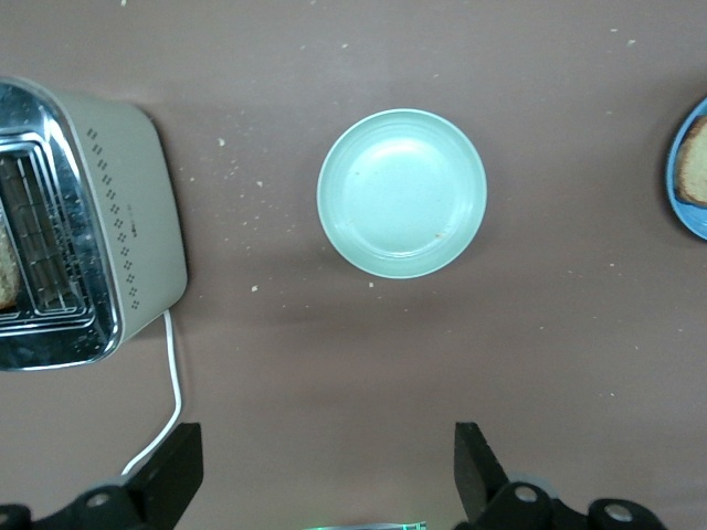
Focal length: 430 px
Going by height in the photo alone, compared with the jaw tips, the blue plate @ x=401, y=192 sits higher.
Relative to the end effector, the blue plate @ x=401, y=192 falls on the right.
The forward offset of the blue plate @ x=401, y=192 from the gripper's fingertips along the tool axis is 0.370 metres.
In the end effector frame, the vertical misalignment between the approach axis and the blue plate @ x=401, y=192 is 0.124 metres up.
